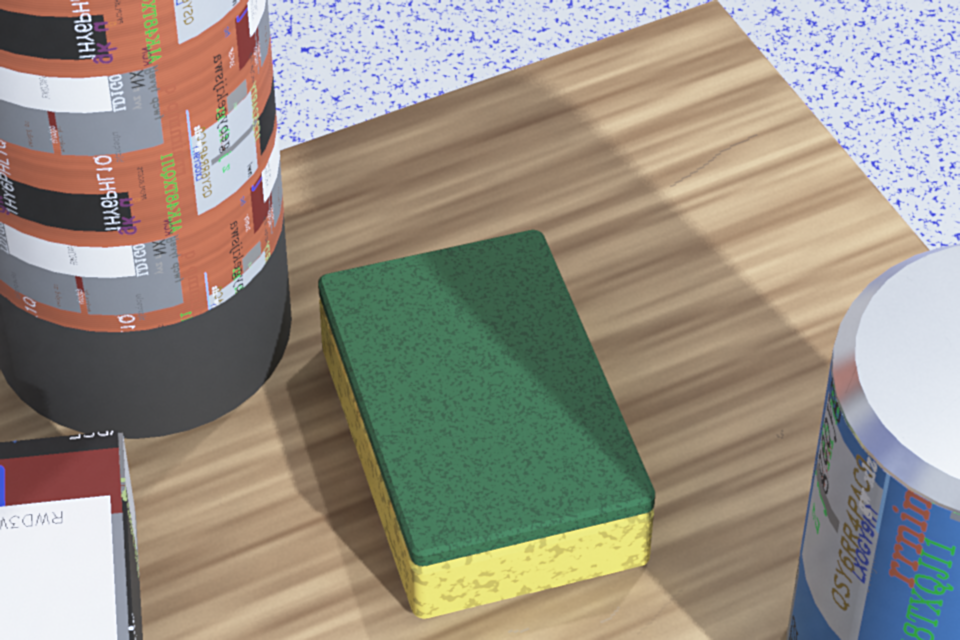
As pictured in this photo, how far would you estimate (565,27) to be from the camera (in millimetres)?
2141

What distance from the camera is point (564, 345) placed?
24.35 inches

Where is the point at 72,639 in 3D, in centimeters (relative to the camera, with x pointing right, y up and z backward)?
(-8.8, -6.9, -55.5)

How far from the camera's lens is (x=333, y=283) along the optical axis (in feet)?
2.072

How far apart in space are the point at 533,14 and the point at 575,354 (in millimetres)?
1557

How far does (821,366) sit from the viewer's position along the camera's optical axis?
2.134ft

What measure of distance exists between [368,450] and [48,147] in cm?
10.8

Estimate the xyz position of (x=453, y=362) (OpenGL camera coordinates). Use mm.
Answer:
(-6, -10, -615)

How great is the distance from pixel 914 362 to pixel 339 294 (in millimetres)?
172

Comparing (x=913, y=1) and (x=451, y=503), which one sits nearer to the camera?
(x=451, y=503)

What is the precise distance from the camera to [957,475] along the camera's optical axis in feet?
1.600

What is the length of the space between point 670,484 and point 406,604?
0.073 meters

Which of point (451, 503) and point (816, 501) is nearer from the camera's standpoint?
point (816, 501)

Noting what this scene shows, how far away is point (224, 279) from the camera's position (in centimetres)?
60.5

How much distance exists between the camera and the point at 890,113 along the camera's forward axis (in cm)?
207.4

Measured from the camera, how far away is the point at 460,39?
213.0 cm

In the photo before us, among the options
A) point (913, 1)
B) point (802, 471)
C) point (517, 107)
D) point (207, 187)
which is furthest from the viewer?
point (913, 1)
